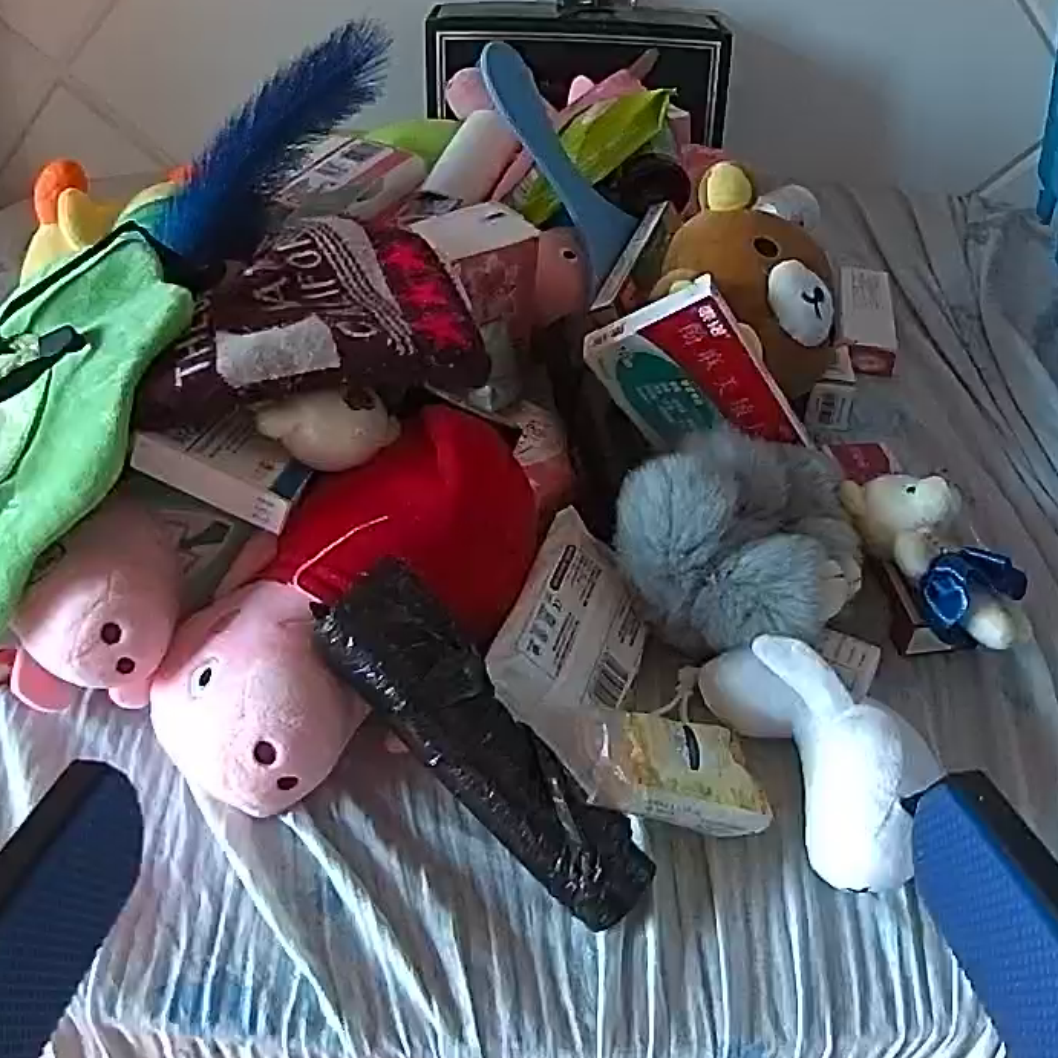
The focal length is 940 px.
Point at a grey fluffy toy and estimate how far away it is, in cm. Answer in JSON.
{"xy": [731, 541], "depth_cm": 35.1}
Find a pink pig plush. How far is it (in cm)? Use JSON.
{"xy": [256, 702], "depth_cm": 28.2}
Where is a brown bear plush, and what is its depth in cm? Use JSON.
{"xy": [777, 280], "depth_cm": 42.8}
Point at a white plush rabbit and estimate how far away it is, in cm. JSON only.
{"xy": [845, 755], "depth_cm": 29.1}
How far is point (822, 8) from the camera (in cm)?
83.2
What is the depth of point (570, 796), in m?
0.28
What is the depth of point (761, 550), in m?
0.35
